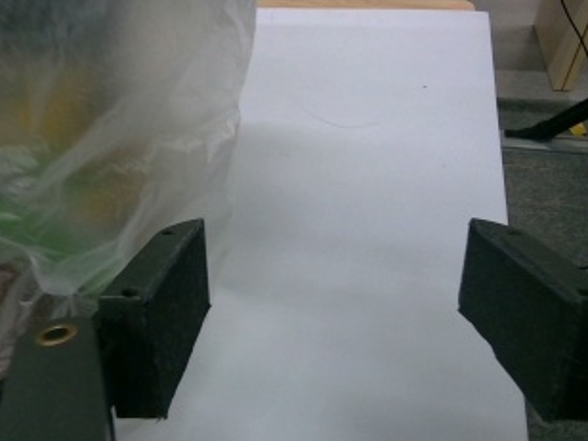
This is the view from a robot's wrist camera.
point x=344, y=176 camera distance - 23.1 centimeters
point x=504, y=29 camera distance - 174.5 centimeters
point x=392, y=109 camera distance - 27.3 centimeters
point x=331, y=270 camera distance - 18.6 centimeters
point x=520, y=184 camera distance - 109.5 centimeters
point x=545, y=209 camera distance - 102.7 centimeters
